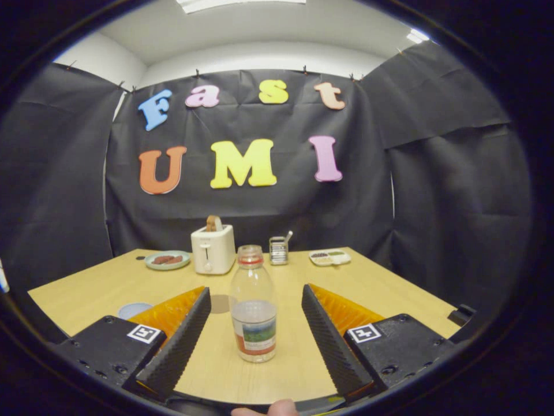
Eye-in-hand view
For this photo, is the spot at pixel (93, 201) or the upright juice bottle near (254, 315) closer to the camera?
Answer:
upright juice bottle near (254, 315)
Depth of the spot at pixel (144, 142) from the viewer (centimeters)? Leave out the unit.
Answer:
96.9
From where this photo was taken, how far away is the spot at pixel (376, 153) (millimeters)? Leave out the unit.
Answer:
979
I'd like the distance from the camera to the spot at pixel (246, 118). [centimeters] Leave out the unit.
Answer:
100.7
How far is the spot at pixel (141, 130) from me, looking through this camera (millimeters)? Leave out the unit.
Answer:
976
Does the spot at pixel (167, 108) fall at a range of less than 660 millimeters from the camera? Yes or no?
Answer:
no
